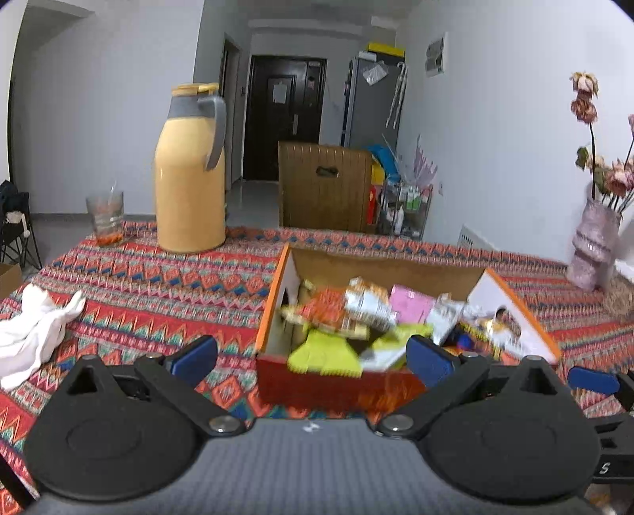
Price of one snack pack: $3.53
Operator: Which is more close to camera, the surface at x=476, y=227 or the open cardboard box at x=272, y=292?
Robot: The open cardboard box at x=272, y=292 is the nearer one.
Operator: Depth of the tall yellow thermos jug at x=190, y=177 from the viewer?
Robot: Roughly 0.466 metres from the viewpoint.
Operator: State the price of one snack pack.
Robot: $3.53
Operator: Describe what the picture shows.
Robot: A gripper faces a table with a patterned cloth, holding an open box of wrapped snacks, a tall jug, a glass, a white cloth and a vase of flowers, with a room and a dark door behind.
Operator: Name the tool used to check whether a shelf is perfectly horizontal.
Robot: A spirit level
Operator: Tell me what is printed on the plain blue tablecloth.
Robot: The tablecloth isn't plain blue; it is mostly red with colorful geometric patterns.
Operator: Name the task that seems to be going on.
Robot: Handling packaged snacks in a box
